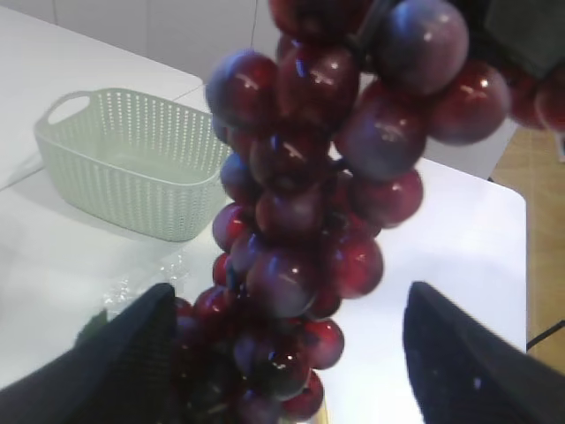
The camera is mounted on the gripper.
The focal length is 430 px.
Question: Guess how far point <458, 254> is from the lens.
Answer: Close to 21.9 in.

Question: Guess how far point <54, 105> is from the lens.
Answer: Close to 19.3 in.

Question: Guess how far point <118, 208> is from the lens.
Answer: Close to 18.3 in.

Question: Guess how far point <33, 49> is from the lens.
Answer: Close to 32.2 in.

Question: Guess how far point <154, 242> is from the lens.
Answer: Close to 19.1 in.

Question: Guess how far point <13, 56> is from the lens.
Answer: Close to 30.7 in.

